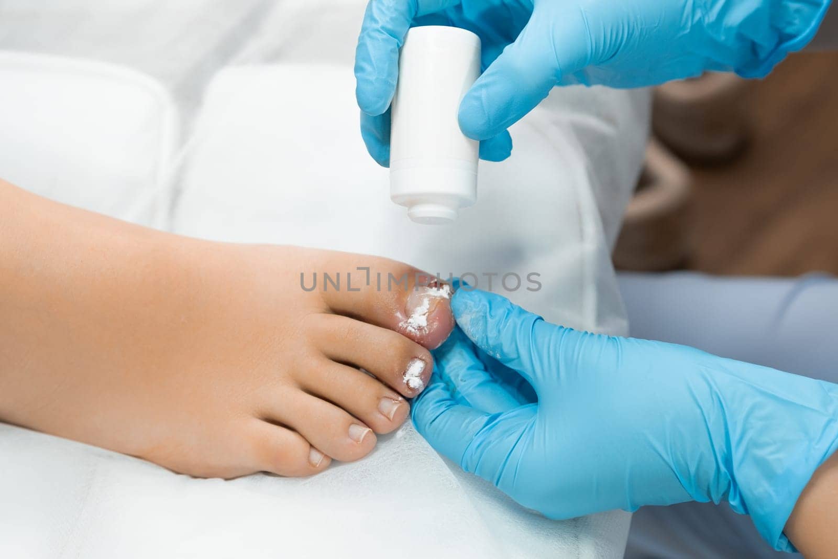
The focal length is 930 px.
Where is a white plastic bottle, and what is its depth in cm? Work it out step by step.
Pixel: (433, 124)
Endpoints: (428, 223), (438, 25)
Size in pixels = sqrt((438 - 428)^2 + (223 - 25)^2) = 198 px
Real size: about 8.7 cm
Distance from the camera = focal length * real size / size in pixels = 930 * 8.7 / 198 = 40.9 cm
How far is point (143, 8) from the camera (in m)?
0.56
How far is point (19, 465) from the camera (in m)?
0.45
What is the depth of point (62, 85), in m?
0.54
